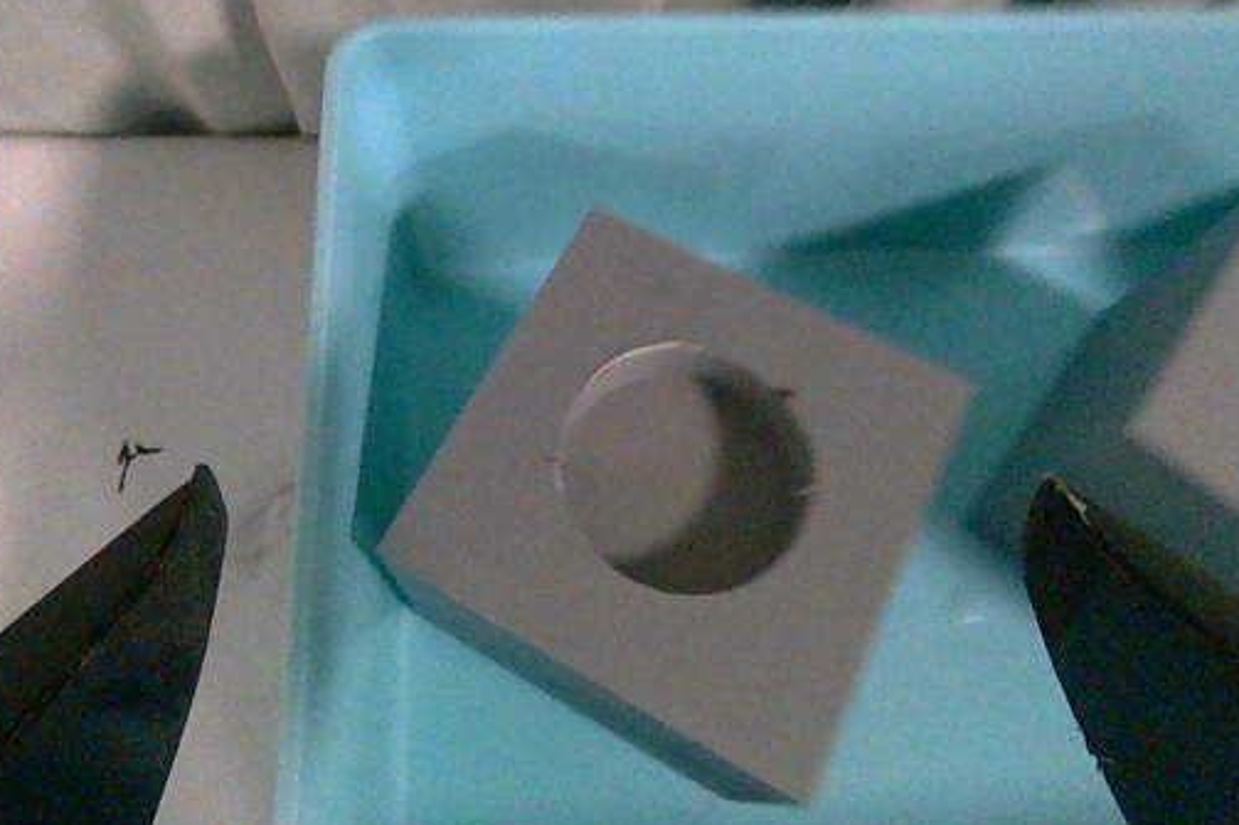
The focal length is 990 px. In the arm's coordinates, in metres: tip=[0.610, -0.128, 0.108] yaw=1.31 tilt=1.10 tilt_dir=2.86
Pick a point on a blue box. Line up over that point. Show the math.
Blue box: pixel (961, 183)
Where the gripper would land: (510, 741)
Offset right in the picture ~ 0.126 m
Offset up in the picture ~ 0.141 m
Picture right, in the arm's axes = (cos(yaw), sin(yaw)) = (cos(1.31), sin(1.31)) = (0.258, 0.966)
Picture up, in the arm's axes = (-sin(yaw), cos(yaw)) = (-0.966, 0.258)
Move = offset right * picture right + offset up * picture up = 0.126 * (0.258, 0.966) + 0.141 * (-0.966, 0.258) = (-0.104, 0.158) m
New position = tip + move = (0.610, -0.128) + (-0.104, 0.158) = (0.506, 0.030) m
Distance to move = sqrt((-0.104)**2 + 0.158**2) = 0.189 m
Already lined up (within 0.02 m)? 0.189 >= 0.02, so no
